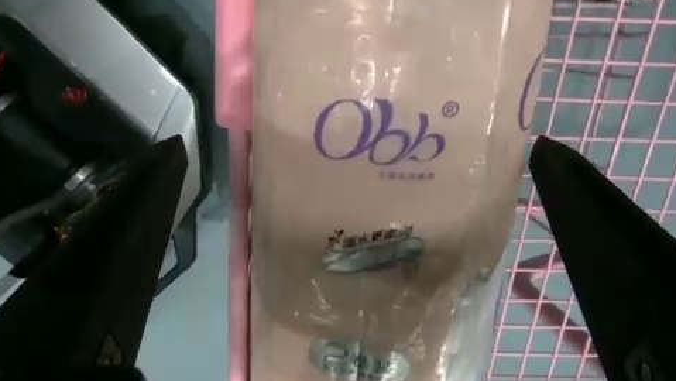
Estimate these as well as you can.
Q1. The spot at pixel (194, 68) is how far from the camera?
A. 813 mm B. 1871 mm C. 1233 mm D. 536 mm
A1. A

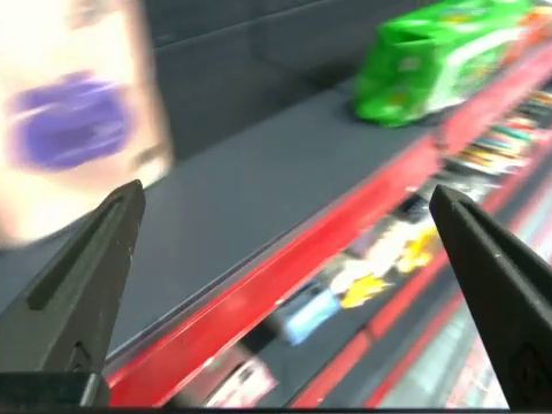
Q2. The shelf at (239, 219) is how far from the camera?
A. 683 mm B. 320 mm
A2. B

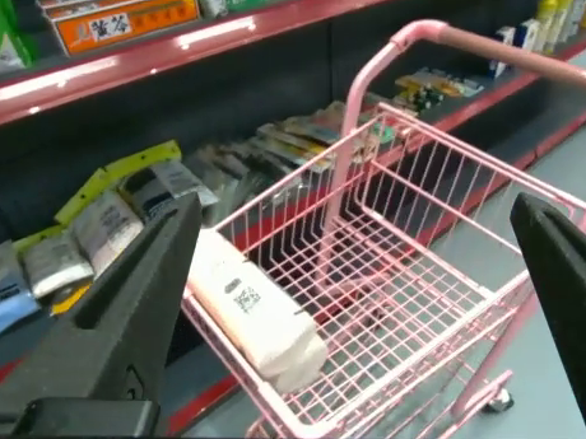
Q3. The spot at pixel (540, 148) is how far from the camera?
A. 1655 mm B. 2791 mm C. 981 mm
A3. A

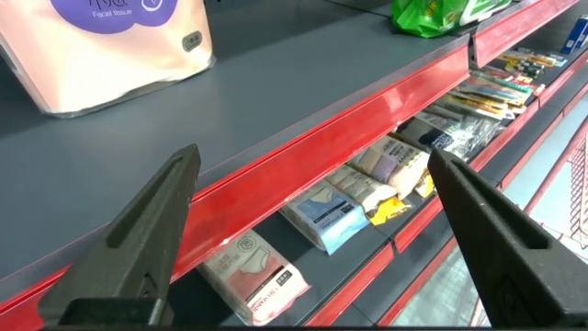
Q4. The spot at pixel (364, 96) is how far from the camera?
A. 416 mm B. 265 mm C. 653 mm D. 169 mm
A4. B

